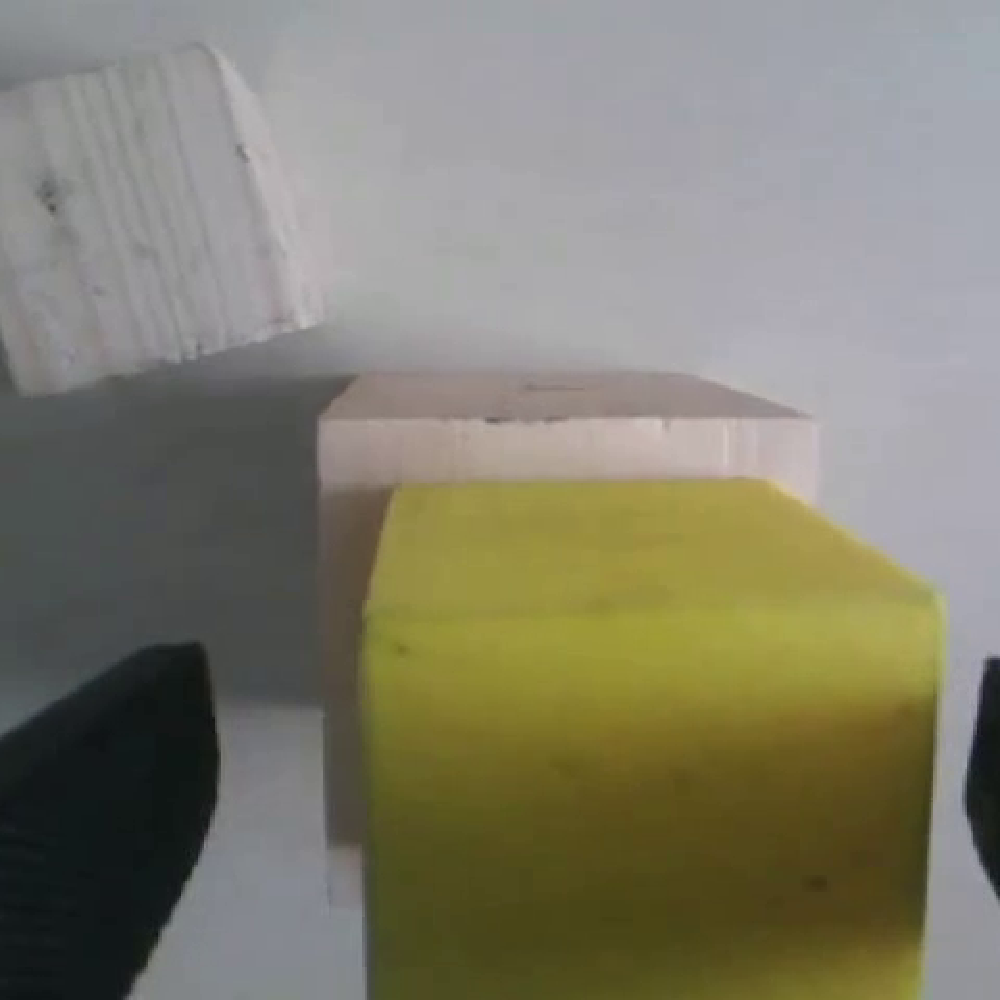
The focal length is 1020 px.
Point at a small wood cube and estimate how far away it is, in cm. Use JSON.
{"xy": [121, 192], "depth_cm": 17.2}
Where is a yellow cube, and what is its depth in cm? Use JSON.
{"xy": [648, 696], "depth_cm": 10.1}
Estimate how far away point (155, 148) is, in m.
0.172
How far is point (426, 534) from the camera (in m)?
0.126
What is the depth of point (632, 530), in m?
0.131
